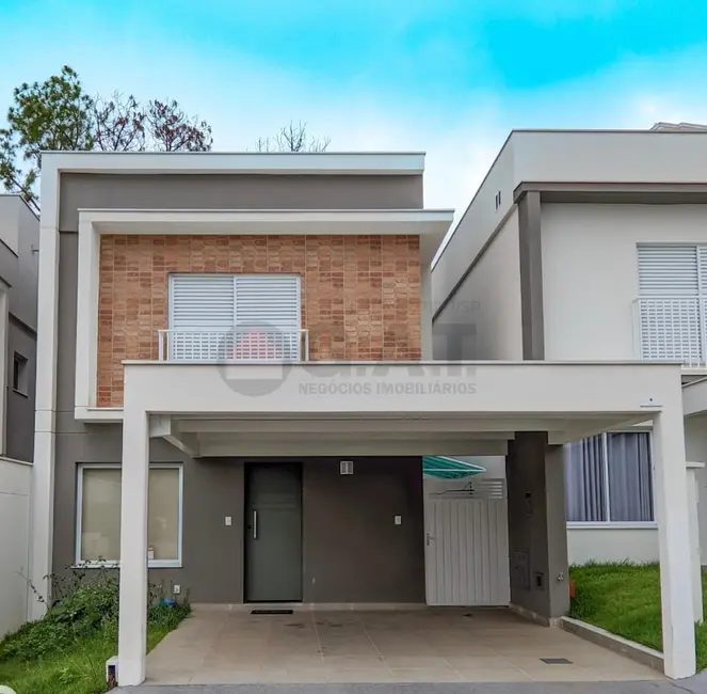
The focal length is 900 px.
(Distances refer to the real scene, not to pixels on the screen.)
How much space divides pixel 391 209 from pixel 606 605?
22.8 ft

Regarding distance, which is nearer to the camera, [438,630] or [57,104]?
[438,630]

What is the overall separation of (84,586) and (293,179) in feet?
24.2

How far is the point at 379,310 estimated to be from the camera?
14828 mm

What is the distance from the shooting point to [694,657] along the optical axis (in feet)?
31.6

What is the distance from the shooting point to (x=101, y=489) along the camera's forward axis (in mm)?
15008

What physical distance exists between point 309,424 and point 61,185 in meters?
6.65

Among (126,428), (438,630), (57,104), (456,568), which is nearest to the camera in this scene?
(126,428)

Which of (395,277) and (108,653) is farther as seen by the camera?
(395,277)

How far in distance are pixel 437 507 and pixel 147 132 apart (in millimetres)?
17539

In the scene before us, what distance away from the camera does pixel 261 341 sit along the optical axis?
14727 millimetres

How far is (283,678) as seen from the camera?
978cm

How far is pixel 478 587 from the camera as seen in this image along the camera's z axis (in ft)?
51.3

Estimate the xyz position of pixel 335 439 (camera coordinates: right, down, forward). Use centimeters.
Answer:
(-28, 145, 1409)

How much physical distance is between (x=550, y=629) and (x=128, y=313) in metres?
8.26

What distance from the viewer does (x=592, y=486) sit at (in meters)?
15.7

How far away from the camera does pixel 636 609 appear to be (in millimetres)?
12031

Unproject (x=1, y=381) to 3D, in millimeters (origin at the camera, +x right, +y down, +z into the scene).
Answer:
(-6302, 621, 16062)

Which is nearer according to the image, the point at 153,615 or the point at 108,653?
the point at 108,653

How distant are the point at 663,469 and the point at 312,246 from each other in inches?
282

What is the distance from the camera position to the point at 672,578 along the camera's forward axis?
975cm

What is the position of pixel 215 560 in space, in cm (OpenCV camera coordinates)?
(-231, 357, 1504)

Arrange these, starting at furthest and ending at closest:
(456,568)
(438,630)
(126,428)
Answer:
(456,568)
(438,630)
(126,428)
